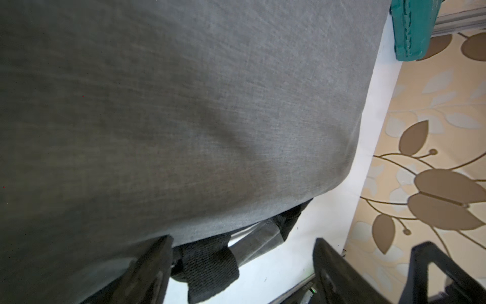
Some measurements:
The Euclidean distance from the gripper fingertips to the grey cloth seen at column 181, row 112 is 0.07 metres.
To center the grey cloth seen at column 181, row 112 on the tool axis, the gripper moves 0.03 metres left and 0.07 metres up.
